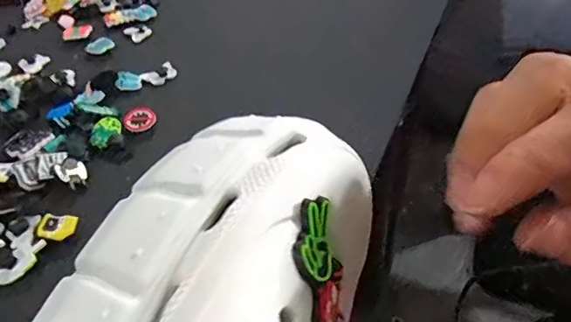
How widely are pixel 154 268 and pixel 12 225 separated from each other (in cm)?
21.4

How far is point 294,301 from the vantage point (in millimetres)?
147

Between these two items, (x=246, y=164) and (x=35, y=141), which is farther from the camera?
(x=35, y=141)

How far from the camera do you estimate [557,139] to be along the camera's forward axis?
130mm

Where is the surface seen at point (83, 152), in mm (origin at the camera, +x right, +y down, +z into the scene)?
(-151, -6, 365)

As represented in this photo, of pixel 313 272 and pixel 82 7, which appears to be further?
pixel 82 7

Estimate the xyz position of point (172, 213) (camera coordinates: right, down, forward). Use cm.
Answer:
(-3.9, 1.8, 16.9)

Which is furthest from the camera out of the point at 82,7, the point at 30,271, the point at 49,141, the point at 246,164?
the point at 82,7

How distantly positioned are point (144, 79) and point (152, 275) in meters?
0.317

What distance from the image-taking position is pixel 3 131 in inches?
15.17

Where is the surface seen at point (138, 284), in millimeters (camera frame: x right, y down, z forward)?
(-46, 39, 154)

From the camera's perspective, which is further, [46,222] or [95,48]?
[95,48]

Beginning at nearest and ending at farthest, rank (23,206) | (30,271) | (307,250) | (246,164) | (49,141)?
(307,250) → (246,164) → (30,271) → (23,206) → (49,141)

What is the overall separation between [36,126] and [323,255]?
1.028ft

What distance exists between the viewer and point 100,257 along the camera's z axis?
0.559 feet

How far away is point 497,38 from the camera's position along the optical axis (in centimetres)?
95.3

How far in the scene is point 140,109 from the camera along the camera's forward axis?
1.300 feet

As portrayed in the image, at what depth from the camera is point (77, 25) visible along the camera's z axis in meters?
0.518

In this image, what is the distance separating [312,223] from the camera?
159mm

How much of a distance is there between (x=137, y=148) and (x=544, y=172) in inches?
12.09

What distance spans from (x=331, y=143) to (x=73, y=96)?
0.987 feet

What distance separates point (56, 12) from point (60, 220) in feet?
1.042

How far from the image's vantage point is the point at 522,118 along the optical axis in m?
0.146
